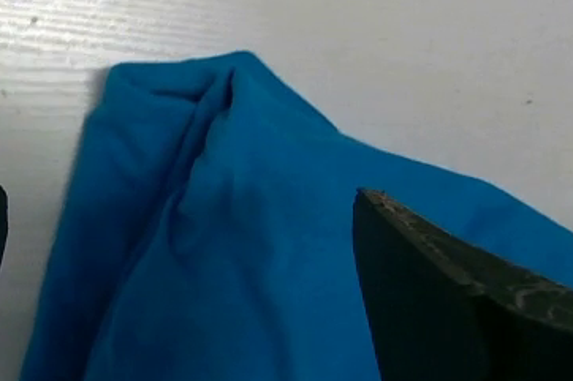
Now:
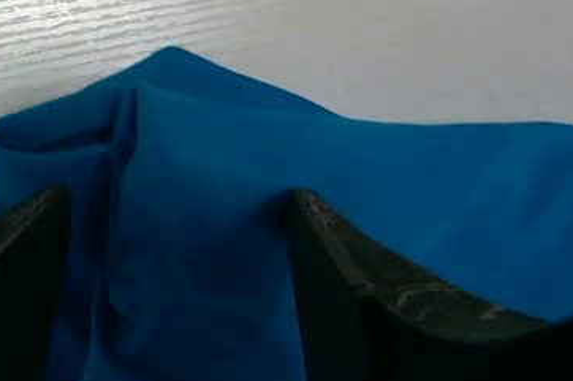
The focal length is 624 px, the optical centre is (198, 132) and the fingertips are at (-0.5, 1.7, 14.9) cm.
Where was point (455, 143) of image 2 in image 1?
[424, 178]
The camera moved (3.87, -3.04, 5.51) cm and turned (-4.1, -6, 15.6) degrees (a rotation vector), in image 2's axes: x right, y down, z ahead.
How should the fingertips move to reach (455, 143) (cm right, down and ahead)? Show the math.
In image 1: (424, 178)
Lens distortion: small
Without the rotation = (424, 178) rotated by (4.1, 6, -15.6) degrees = (499, 60)
Parallax in y = 60 - 143 = -83 px
Pixels from centre = 60 - 132 = -72 px
Depth = (focal length · move down - pixels from centre · move ahead) / parallax = (624 · (-3.04) - (-72) · 5.51) / (-83) = (-1896.96 - (-396.72)) / (-83) = -1500.24 / (-83) = 18.1 cm
Right of the camera = (x - centre x) · depth / focal length = (455 - 198) · 18.1 / 624 = 7.5 cm
Down from the camera = (y - centre y) · depth / focal length = (143 - 132) · 18.1 / 624 = 0.3 cm
From the fingertips = (right, down, depth) - fingertips = (7.5, 0.3, 18.1) - (-0.5, 1.7, 14.9) = (8.0, -1.4, 3.2) cm
Is that point where the fingertips would close? no
